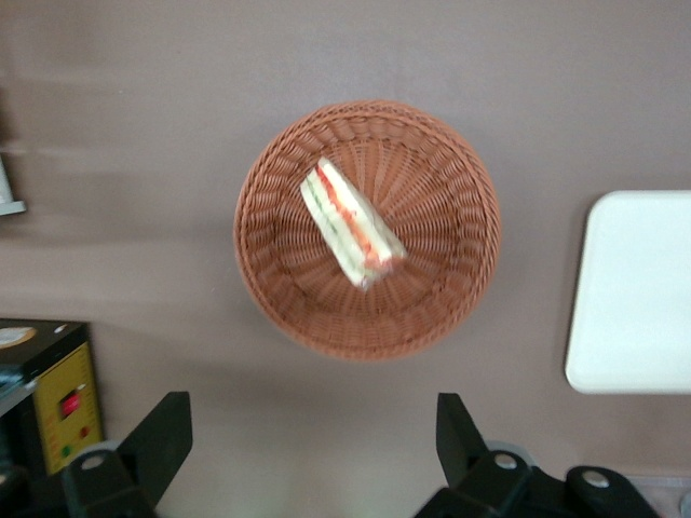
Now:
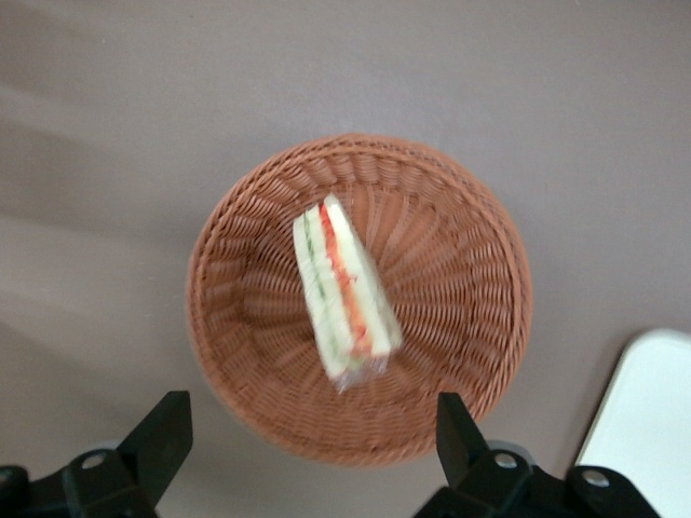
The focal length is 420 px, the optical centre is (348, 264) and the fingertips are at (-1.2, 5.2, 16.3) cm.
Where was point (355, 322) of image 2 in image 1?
[362, 242]
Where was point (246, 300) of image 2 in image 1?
[282, 256]
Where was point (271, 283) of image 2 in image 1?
[297, 238]
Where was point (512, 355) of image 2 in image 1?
[492, 241]
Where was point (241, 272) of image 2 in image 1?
[272, 236]
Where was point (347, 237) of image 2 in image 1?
[342, 185]
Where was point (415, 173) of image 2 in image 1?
[379, 122]
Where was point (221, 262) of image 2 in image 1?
[256, 232]
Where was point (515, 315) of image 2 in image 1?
[485, 210]
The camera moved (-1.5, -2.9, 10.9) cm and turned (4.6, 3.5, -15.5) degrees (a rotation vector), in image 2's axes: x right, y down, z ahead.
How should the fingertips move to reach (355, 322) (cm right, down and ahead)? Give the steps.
In image 1: (362, 242)
Lens distortion: small
Without the rotation = (362, 242) rotated by (-4.6, -3.5, 15.5) degrees = (337, 276)
Parallax in y = 276 - 322 = -46 px
Pixels from centre = 276 - 264 = 12 px
Depth = (focal length · move down - pixels from centre · move ahead) / parallax = (420 · (-2.9) - 12 · 10.9) / (-46) = (-1218 - 130.8) / (-46) = -1348.8 / (-46) = 29.3 cm
Right of the camera = (x - centre x) · depth / focal length = (355 - 348) · 29.3 / 420 = 0.5 cm
Down from the camera = (y - centre y) · depth / focal length = (322 - 264) · 29.3 / 420 = 4.0 cm
From the fingertips = (right, down, depth) - fingertips = (0.5, 4.0, 29.3) - (-1.2, 5.2, 16.3) = (1.7, -1.2, 13.0) cm
Between the fingers? no
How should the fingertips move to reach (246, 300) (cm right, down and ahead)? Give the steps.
In image 1: (282, 256)
Lens distortion: small
Without the rotation = (282, 256) rotated by (-4.6, -3.5, 15.5) degrees = (256, 268)
Parallax in y = 268 - 300 = -32 px
Pixels from centre = 268 - 264 = 4 px
Depth = (focal length · move down - pixels from centre · move ahead) / parallax = (420 · (-2.9) - 4 · 10.9) / (-32) = (-1218 - 43.6) / (-32) = -1261.6 / (-32) = 39.4 cm
Right of the camera = (x - centre x) · depth / focal length = (246 - 348) · 39.4 / 420 = -9.6 cm
Down from the camera = (y - centre y) · depth / focal length = (300 - 264) · 39.4 / 420 = 3.4 cm
From the fingertips = (right, down, depth) - fingertips = (-9.6, 3.4, 39.4) - (-1.2, 5.2, 16.3) = (-8.4, -1.8, 23.1) cm
Between the fingers? no
